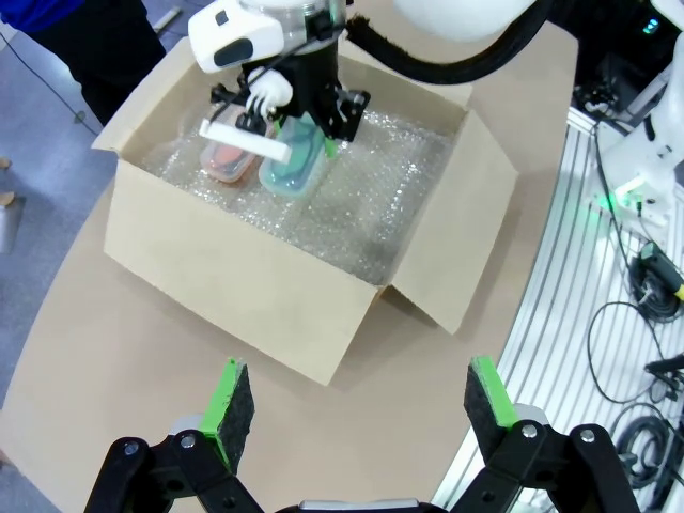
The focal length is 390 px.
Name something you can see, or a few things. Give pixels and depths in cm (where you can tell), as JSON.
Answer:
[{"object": "mint case", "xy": [294, 166]}, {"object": "pink case", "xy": [227, 160], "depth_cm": 48.2}]

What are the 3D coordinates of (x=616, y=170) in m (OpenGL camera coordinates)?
(0.581, 0.195, -0.658)

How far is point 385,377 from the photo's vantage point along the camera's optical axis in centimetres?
44.2

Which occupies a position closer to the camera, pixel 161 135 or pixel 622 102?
pixel 161 135

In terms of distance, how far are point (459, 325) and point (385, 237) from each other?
0.140m

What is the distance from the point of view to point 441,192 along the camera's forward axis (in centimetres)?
39.4

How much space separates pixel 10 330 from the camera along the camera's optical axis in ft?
4.215

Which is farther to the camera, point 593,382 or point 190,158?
point 593,382

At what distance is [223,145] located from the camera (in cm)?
48.7

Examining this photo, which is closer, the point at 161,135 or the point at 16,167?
the point at 161,135

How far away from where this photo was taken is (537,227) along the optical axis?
50.0cm

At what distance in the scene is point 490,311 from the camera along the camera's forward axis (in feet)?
1.531

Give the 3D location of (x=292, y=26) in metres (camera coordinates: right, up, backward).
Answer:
(-0.037, 0.179, -0.254)

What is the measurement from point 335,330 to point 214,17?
31.2cm

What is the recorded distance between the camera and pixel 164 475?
87 millimetres

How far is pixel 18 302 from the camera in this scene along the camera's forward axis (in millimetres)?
1321

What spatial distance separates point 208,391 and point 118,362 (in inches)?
5.24

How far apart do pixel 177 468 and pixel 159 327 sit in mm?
407
